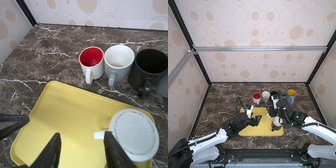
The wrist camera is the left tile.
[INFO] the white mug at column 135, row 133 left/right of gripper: right
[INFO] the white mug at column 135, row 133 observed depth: 18.7 centimeters
